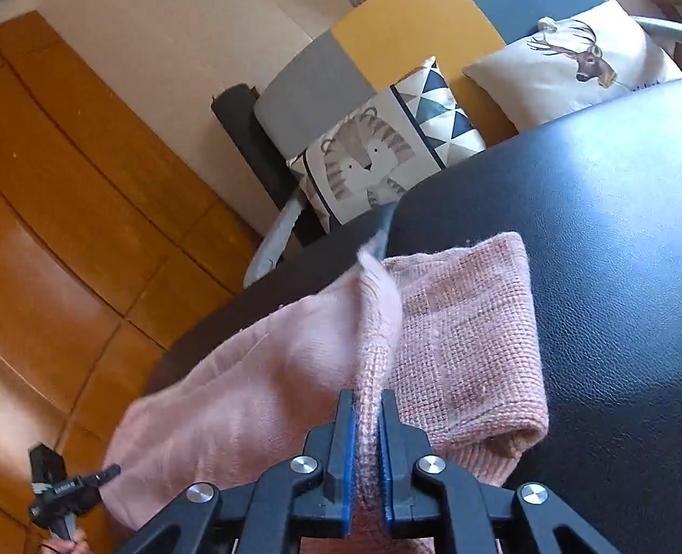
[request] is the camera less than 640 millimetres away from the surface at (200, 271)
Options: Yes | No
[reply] No
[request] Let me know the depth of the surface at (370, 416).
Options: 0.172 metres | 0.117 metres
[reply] 0.117 metres
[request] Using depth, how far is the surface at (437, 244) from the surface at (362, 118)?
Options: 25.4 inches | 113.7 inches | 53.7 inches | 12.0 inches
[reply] 25.4 inches
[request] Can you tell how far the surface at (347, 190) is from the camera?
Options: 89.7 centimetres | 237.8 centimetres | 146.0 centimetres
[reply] 89.7 centimetres
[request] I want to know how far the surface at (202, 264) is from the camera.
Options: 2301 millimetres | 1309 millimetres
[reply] 1309 millimetres
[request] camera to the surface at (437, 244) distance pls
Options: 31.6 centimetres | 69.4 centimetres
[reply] 31.6 centimetres
